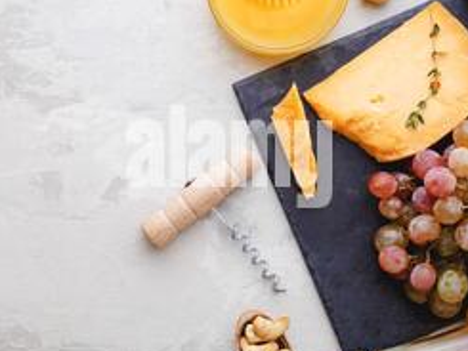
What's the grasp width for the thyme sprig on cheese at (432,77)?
0.4 in
